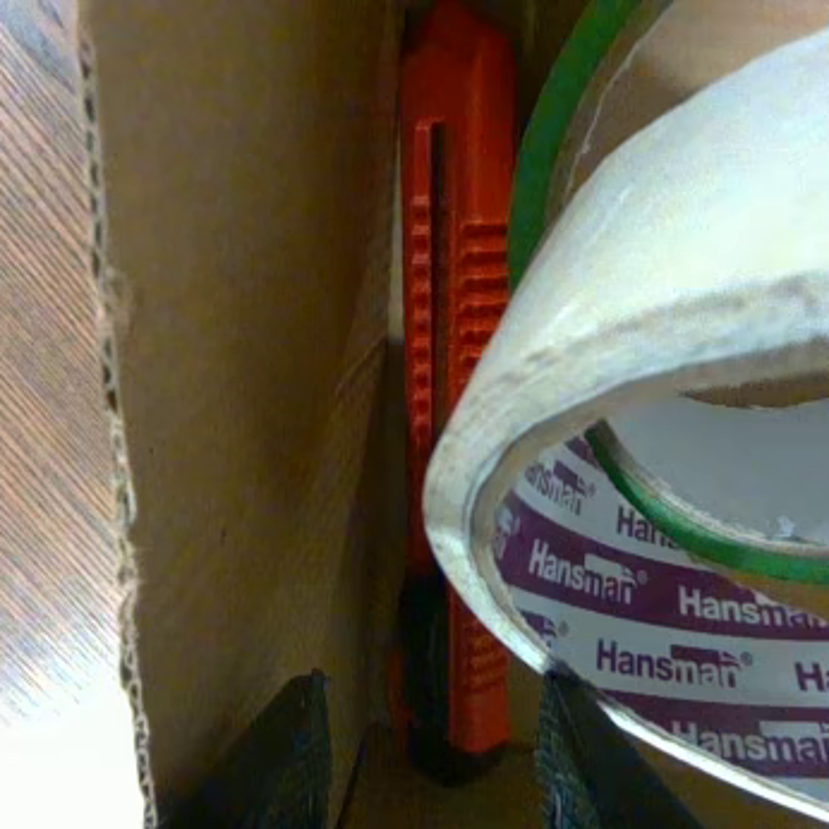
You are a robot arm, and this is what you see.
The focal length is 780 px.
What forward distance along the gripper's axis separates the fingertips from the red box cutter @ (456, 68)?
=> 6.3 centimeters more.
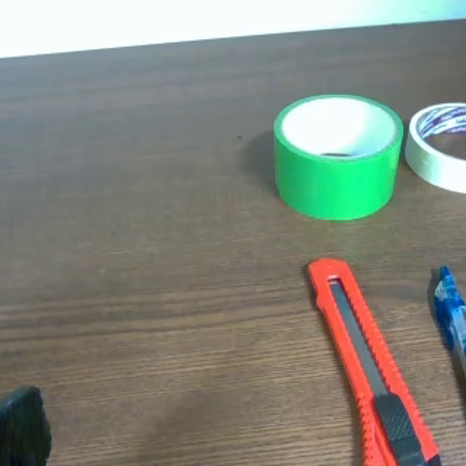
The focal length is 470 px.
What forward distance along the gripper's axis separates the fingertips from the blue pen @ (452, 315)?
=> 15.2 centimeters more.
